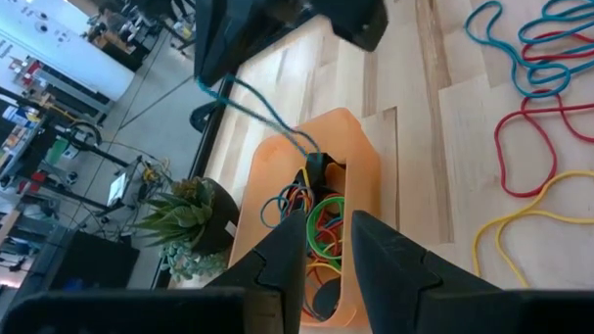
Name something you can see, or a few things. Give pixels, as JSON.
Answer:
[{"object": "teal rubber band", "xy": [263, 112]}]

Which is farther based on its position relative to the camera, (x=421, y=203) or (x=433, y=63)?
(x=433, y=63)

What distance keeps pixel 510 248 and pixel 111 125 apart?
214.10 inches

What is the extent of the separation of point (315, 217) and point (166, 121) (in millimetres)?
3413

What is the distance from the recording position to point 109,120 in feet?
16.239

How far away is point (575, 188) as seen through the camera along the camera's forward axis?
202 millimetres

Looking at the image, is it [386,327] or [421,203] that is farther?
[421,203]

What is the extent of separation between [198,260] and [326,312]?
20.5 cm

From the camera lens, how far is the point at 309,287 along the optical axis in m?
0.283

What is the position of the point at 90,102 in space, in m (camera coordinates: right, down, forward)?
(-2.812, -0.880, 4.313)

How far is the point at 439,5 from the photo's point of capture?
1.205 feet

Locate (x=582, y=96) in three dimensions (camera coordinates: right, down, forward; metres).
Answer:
(0.206, -0.051, 0.224)

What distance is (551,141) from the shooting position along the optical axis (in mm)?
224

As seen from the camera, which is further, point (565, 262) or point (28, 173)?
point (28, 173)

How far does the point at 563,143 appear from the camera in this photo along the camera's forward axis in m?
0.219

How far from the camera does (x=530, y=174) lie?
22.4 centimetres

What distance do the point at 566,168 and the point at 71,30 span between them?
5214 millimetres

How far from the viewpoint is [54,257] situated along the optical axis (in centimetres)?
224.9
